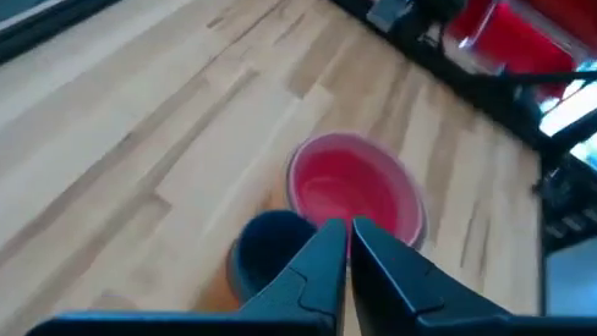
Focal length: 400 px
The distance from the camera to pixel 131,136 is 17 inches.
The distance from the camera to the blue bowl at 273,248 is 13 inches.
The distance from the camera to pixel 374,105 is 26 inches.
